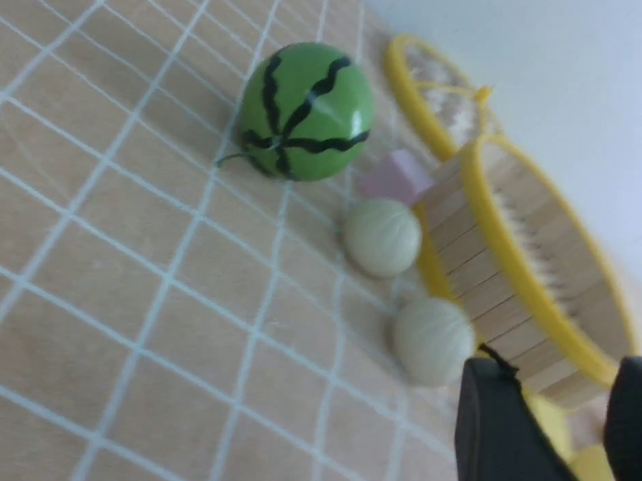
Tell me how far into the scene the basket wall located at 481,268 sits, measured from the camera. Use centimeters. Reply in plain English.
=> The depth of the basket wall located at 481,268 is 40.5cm.
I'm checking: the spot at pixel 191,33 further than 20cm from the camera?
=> Yes
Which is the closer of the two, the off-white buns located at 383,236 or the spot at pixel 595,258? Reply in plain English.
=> Comparing the off-white buns located at 383,236 and the spot at pixel 595,258, the smaller distance from the camera belongs to the off-white buns located at 383,236.
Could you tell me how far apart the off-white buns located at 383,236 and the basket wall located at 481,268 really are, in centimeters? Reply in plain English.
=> Measured point to point, the off-white buns located at 383,236 and the basket wall located at 481,268 are 8.5cm apart.
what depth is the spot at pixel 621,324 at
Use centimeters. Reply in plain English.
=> Along the camera's viewing axis, the spot at pixel 621,324 is 52.6cm out.
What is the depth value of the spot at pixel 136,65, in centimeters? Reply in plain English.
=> The depth of the spot at pixel 136,65 is 31.8cm.
